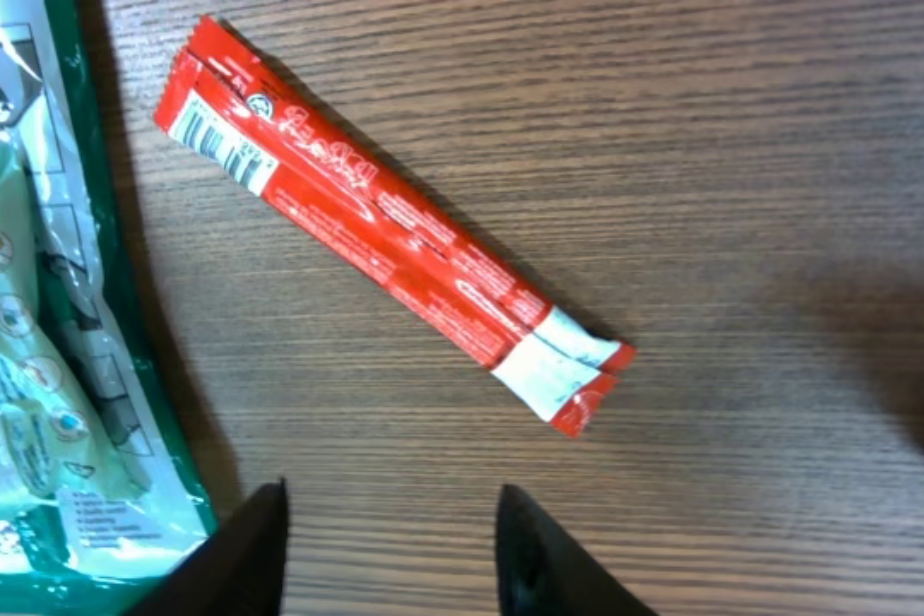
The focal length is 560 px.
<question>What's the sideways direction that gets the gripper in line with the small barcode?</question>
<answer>left</answer>
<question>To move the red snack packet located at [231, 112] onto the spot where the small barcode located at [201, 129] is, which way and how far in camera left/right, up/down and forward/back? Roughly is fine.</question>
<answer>left: 1 cm / down: 0 cm / forward: 0 cm</answer>
